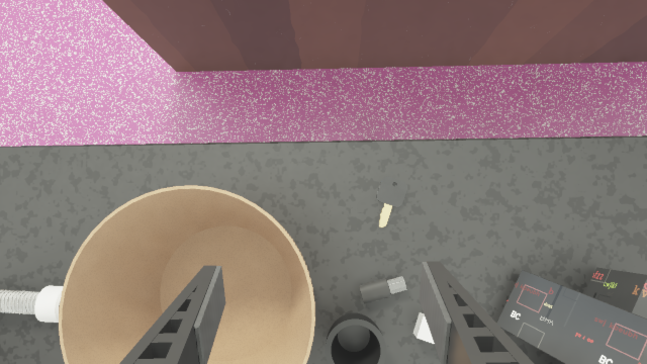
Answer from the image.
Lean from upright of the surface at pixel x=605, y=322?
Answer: 33 degrees.
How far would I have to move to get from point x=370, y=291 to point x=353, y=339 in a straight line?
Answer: 2 inches.
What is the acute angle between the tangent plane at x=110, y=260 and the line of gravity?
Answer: 11 degrees.
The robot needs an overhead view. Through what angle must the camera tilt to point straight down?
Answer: 6 degrees.
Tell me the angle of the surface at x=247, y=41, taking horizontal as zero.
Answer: 90 degrees.
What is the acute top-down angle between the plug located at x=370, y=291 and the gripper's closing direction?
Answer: 15 degrees.
